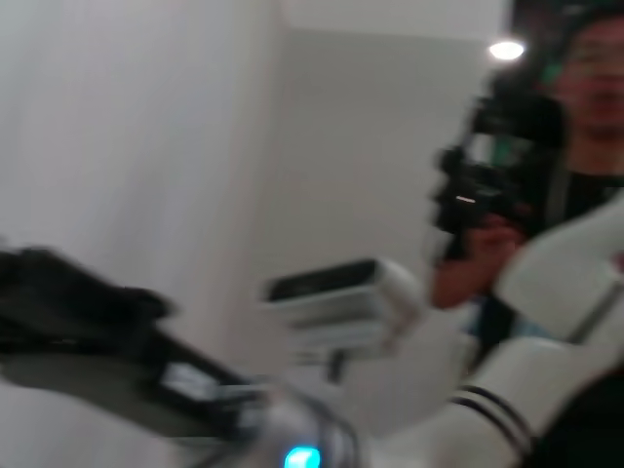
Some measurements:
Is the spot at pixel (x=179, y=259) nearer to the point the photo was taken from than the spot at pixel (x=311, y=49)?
yep
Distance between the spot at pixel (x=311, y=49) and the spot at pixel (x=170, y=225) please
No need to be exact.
The Euclidean distance from the spot at pixel (x=311, y=49) to the spot at pixel (x=170, y=225) measures 1.0 metres.
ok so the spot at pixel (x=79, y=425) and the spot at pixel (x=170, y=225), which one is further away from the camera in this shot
Of the spot at pixel (x=79, y=425) and the spot at pixel (x=170, y=225), the one with the larger depth is the spot at pixel (x=170, y=225).
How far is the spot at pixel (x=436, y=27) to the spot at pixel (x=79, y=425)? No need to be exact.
Between the spot at pixel (x=436, y=27) and the spot at pixel (x=79, y=425), the distance is 1.6 metres.
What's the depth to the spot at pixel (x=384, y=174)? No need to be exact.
The depth of the spot at pixel (x=384, y=174) is 1.8 metres.
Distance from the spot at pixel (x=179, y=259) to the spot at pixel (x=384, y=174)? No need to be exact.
The 3D distance between the spot at pixel (x=384, y=174) and the spot at pixel (x=179, y=259) comes to 0.8 metres.
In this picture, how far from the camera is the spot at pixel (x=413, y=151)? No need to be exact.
By my estimate, the spot at pixel (x=413, y=151) is 1.8 metres from the camera.
